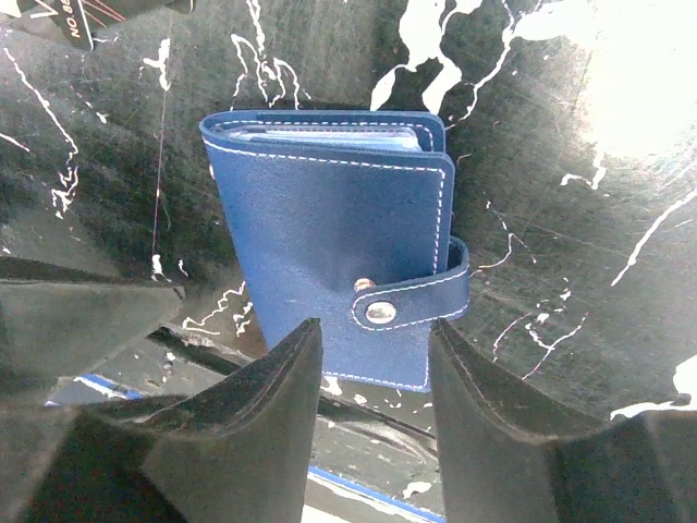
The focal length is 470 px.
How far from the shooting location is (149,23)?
14.0 cm

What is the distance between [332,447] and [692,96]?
251mm

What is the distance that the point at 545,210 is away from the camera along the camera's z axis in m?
0.142

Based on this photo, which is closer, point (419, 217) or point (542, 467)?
point (542, 467)

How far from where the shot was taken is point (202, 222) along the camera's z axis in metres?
0.187

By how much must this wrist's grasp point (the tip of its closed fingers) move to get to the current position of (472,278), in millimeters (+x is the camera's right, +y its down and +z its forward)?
(36, -14, 19)

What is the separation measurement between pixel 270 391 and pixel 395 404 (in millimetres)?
157

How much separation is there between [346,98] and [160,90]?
6.2 cm

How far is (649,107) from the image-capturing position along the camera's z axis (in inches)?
4.54

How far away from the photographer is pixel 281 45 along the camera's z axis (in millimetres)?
133

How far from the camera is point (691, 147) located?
11.9 centimetres

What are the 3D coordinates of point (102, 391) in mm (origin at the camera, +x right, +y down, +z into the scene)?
(-155, 82, 306)

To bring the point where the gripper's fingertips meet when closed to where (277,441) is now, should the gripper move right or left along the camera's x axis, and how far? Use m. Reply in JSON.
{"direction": "left", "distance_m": 0.021}

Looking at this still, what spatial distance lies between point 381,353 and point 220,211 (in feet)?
0.266

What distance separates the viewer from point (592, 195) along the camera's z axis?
0.135m

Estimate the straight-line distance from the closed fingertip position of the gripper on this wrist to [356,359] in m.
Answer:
0.041

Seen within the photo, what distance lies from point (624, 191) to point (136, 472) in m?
0.138

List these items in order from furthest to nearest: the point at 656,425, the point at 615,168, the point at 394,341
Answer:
the point at 394,341 > the point at 615,168 > the point at 656,425

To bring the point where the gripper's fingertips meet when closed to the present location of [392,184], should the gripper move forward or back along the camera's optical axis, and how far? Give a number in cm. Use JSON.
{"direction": "back", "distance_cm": 1.8}

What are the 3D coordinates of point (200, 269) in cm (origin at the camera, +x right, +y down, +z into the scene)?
(-6.2, 0.4, 20.5)

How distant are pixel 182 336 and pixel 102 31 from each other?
164 mm

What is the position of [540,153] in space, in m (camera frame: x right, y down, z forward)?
(0.055, -0.031, 0.131)

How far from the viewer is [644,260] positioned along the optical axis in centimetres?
14.4

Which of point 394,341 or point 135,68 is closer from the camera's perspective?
point 135,68

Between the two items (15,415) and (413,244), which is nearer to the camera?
(15,415)

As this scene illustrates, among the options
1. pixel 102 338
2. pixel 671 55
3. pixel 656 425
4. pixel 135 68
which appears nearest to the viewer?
pixel 656 425

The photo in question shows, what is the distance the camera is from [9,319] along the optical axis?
7.56 inches
